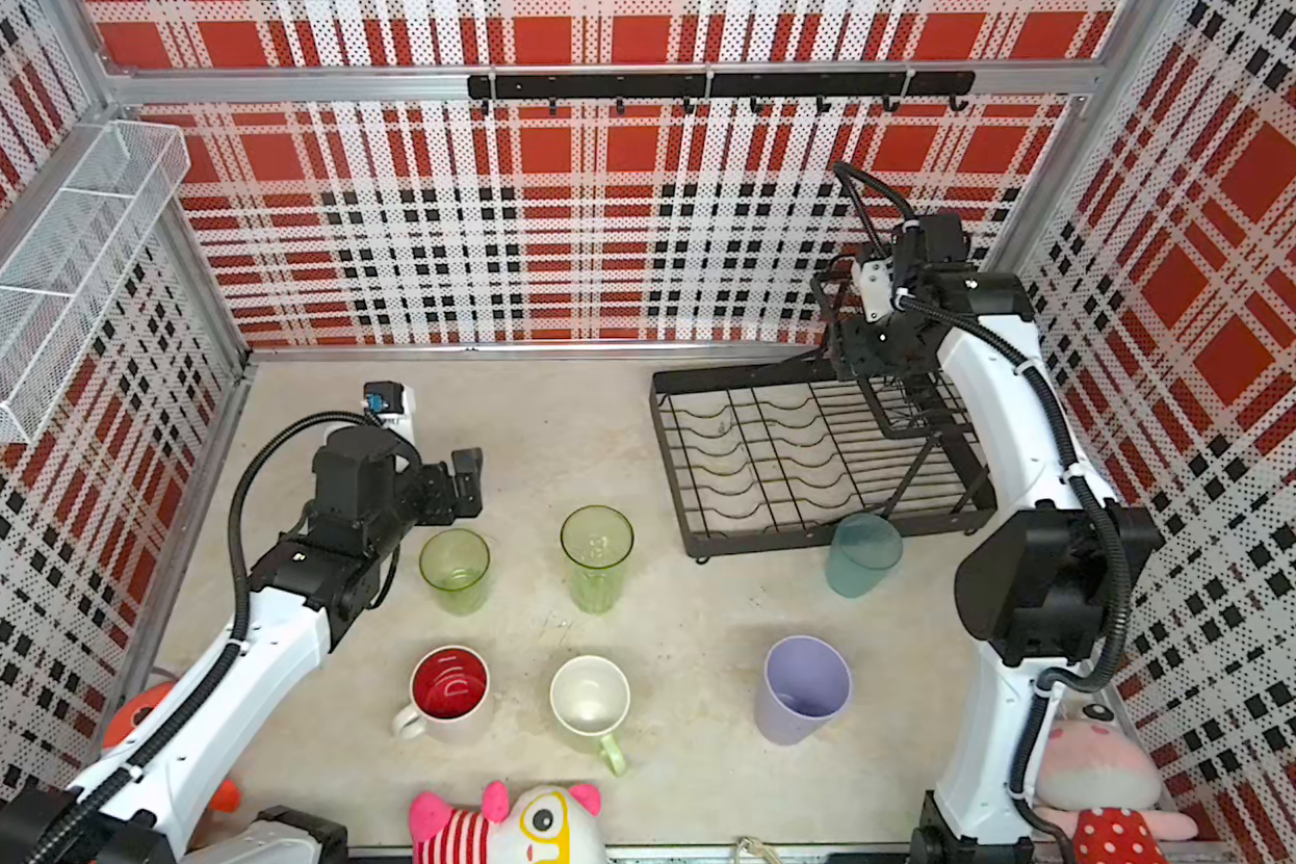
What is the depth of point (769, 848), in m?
0.767
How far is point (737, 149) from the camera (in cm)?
101.7
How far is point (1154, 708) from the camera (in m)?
0.872
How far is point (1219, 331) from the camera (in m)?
0.779
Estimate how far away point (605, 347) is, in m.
1.298
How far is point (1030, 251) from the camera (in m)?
1.082
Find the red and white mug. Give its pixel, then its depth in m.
(448, 683), 0.866 m
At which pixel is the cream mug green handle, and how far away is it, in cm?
(591, 697), 87.1 cm
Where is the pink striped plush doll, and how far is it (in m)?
(536, 859), 0.700 m
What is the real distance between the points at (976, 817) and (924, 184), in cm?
79.4
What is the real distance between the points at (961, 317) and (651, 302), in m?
0.655
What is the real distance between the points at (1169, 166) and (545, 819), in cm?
96.0
